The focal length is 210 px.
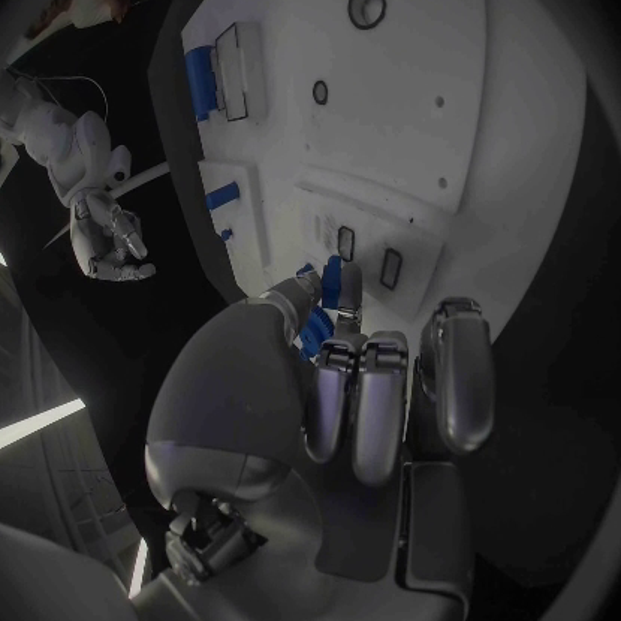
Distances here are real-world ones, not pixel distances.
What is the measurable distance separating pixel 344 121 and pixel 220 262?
433 mm

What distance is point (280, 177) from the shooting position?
6.72 inches

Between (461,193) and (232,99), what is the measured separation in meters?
0.18

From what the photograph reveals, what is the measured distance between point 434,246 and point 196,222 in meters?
0.55

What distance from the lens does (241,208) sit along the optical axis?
0.22 m

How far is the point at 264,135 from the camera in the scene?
0.516 feet

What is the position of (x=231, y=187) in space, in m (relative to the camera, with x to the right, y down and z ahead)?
(-0.087, -0.110, 0.201)

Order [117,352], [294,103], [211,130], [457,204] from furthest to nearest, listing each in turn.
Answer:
[117,352] → [211,130] → [294,103] → [457,204]

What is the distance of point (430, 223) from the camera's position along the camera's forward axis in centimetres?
10.2

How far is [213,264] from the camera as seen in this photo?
0.52 metres

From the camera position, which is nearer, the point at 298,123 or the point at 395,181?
the point at 395,181

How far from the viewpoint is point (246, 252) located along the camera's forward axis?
0.881 feet

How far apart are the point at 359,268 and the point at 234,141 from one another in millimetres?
184

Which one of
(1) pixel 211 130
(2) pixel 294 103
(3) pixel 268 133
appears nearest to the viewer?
(2) pixel 294 103

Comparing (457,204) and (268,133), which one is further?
(268,133)

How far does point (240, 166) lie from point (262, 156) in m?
0.03

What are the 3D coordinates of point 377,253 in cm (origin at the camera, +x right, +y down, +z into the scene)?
(4.5, -3.0, 12.9)

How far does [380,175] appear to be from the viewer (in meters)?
0.10

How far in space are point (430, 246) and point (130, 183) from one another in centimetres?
144.1

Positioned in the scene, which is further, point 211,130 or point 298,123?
point 211,130

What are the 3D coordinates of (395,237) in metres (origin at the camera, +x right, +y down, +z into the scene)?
(0.051, -0.035, 0.114)

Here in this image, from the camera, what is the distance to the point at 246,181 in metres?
0.19

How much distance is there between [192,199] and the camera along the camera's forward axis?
0.41 m
